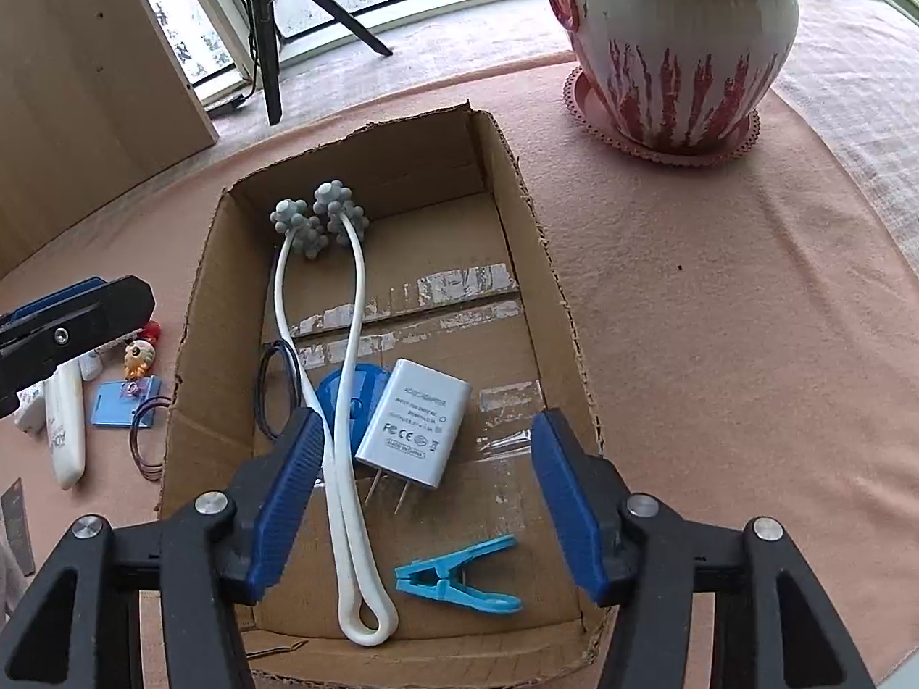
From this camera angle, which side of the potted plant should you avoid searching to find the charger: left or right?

Right.

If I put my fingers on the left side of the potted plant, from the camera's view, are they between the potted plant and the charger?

Yes.

